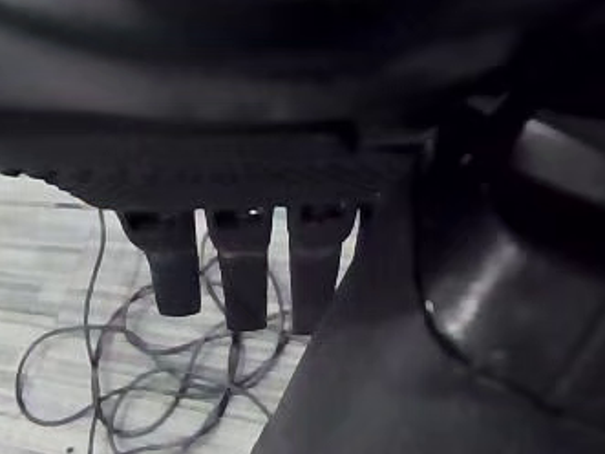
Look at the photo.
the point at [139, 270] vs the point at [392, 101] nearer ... The point at [392, 101]
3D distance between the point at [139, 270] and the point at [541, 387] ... 74.1 cm
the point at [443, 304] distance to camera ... 7.8 cm
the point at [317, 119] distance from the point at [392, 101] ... 0.9 cm
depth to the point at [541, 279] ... 7.1 cm
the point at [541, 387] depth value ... 7.1 cm
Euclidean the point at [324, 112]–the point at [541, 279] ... 3.5 cm
